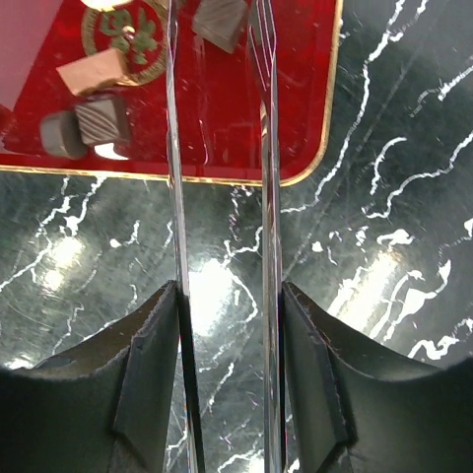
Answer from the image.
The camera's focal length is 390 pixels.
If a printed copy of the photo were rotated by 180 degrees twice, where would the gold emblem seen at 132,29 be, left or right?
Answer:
left
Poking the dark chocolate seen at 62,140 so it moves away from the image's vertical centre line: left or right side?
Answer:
right
